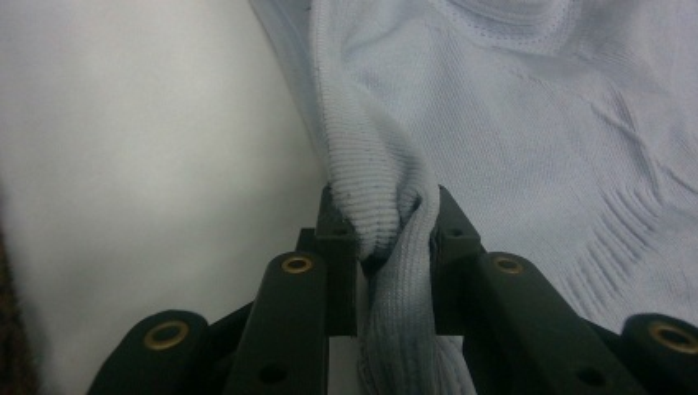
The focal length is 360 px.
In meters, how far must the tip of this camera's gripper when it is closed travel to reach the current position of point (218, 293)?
0.060

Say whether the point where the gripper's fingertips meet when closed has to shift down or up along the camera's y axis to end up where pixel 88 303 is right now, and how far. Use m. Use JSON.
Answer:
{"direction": "down", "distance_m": 0.027}

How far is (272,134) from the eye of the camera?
0.494 ft

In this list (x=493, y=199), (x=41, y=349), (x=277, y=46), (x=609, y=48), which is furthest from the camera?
(x=609, y=48)

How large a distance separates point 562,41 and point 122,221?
0.743ft

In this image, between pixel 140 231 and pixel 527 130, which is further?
pixel 527 130

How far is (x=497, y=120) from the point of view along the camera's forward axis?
168mm

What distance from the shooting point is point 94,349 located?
11.0 cm

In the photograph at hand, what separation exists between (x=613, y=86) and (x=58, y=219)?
25.5 centimetres

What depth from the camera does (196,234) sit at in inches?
5.08

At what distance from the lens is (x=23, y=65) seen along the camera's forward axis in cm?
14.8

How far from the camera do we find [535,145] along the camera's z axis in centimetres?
16.6

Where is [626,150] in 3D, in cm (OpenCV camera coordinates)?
(13.6, -2.3, 17.4)

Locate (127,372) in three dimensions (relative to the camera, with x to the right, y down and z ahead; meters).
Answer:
(-0.032, 0.025, 0.051)

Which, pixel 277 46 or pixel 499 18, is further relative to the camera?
pixel 499 18

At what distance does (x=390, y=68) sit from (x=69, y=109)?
0.136 meters

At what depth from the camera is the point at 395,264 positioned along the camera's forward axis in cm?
8.3

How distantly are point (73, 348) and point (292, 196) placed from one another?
0.084 metres

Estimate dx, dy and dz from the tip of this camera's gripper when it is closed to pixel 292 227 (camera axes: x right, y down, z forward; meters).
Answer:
(-0.031, 0.004, 0.022)

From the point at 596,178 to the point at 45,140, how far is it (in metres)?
0.234

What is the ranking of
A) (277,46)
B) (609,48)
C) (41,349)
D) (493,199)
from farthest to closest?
(609,48), (277,46), (493,199), (41,349)

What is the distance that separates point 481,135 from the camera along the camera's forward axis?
0.538 ft

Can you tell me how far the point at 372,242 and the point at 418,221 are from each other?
13mm

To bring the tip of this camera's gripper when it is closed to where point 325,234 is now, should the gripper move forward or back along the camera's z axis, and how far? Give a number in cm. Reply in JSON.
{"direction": "back", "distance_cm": 3.1}

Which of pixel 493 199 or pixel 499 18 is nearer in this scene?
pixel 493 199

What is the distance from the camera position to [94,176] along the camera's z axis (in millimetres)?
132

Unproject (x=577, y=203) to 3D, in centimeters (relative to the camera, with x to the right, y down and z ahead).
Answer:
(10.2, 0.2, 15.9)
